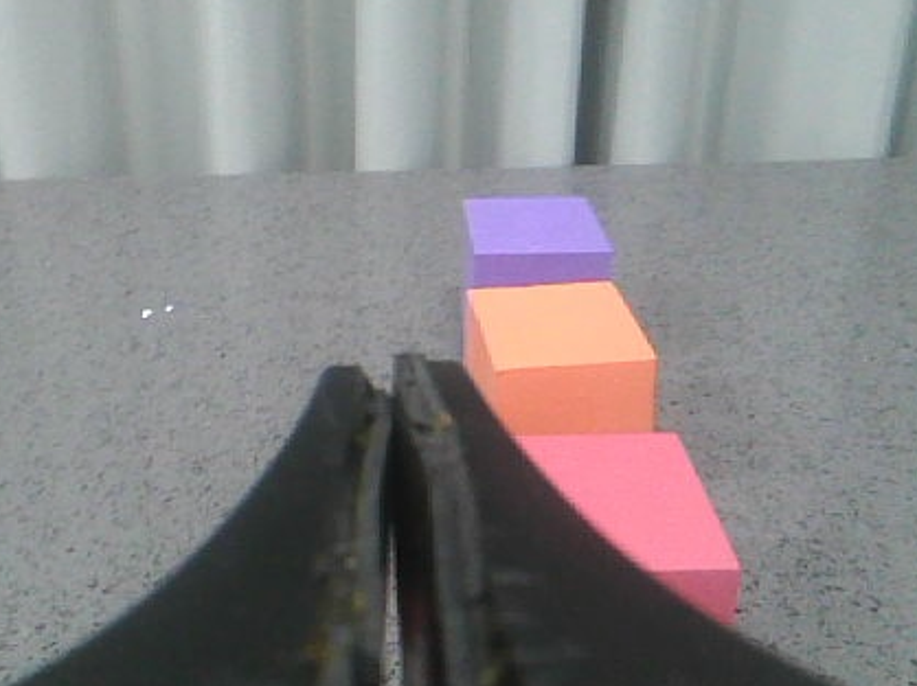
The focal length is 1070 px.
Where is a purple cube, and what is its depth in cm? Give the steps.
Position in the image: (525, 239)
Opposite edges: (470, 242), (608, 242)
Apparent size = 608 - 470 = 138 px
Physical size: about 6.1 cm
Depth = focal length * physical size / apparent size = 1070 * 6.1 / 138 = 47.3 cm
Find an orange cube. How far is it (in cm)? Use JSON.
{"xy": [558, 358], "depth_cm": 38.8}
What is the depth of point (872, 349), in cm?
50.8
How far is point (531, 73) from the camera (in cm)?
70.3
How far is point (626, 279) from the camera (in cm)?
57.5
